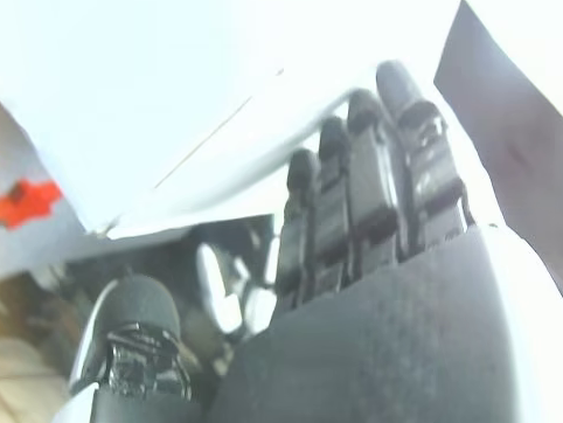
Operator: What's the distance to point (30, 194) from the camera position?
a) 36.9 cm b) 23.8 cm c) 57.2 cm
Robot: a
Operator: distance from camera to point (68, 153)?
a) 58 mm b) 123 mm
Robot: b
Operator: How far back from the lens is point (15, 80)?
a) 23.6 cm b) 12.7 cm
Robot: b
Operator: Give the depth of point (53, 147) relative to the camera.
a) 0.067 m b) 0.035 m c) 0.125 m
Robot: c
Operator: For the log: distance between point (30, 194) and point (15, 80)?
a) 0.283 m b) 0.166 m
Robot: a
